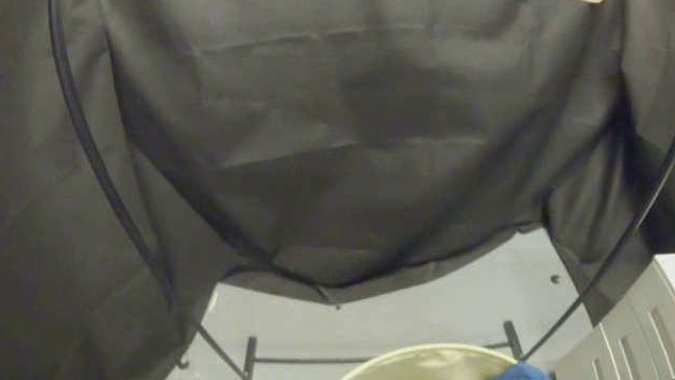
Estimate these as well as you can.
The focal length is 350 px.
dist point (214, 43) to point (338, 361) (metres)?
1.068 metres
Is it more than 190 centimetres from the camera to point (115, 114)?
nope
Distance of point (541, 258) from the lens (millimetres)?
1147 millimetres
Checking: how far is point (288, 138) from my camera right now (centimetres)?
90.2 centimetres
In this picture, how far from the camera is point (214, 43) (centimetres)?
77.2 centimetres
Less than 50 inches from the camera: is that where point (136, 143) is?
yep
